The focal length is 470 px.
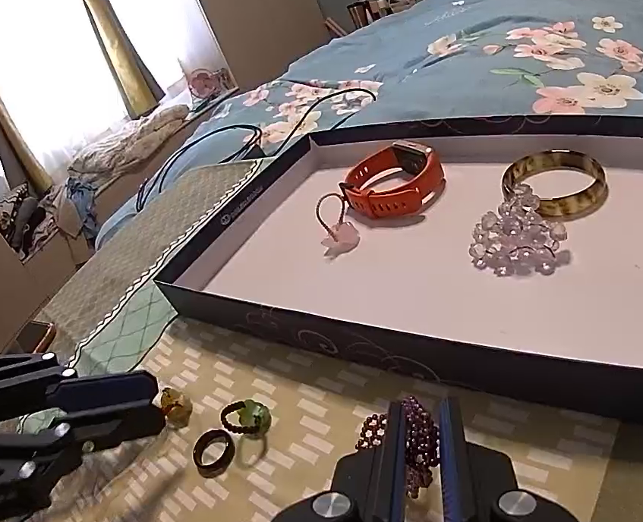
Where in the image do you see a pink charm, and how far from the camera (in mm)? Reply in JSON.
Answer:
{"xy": [339, 239], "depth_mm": 284}

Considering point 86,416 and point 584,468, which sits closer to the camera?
point 584,468

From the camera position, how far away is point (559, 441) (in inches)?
5.44

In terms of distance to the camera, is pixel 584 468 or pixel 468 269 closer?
pixel 584 468

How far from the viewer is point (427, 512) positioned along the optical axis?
0.14 meters

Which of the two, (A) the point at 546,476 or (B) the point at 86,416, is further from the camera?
(B) the point at 86,416

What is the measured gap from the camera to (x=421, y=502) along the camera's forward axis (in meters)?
0.15

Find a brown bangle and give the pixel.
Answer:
(557, 181)

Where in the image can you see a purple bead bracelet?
(420, 444)

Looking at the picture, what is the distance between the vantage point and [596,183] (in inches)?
8.63

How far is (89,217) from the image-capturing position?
2.00 metres

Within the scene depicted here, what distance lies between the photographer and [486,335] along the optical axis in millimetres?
188

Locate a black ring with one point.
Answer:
[210,451]

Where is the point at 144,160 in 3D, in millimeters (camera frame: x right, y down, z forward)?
(-875, -491, 2131)

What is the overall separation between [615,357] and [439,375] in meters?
0.07

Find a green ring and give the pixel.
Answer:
[249, 418]

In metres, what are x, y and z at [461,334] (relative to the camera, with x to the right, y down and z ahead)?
(0.061, 0.032, 0.195)

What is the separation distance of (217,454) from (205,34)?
2.60m

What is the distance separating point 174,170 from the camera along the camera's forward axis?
1.00m

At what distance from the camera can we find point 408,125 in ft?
1.08

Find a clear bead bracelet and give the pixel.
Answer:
[518, 239]

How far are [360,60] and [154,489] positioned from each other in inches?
45.09

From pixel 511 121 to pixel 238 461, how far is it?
257mm
